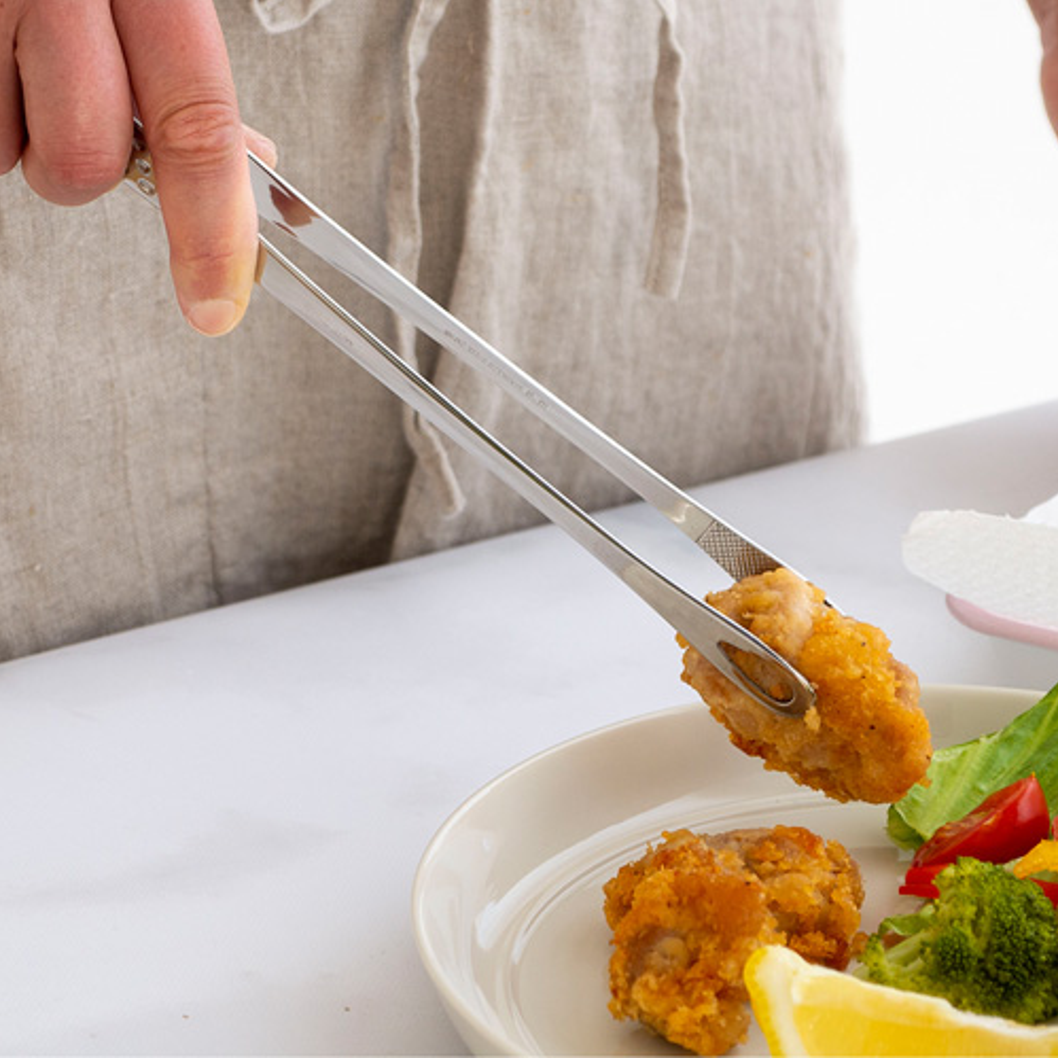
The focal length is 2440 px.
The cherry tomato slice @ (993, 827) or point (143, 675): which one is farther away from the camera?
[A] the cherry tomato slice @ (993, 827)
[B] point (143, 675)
B
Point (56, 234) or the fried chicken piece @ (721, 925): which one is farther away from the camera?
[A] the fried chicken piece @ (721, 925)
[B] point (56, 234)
B
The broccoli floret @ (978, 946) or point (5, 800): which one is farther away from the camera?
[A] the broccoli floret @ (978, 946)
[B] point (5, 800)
B
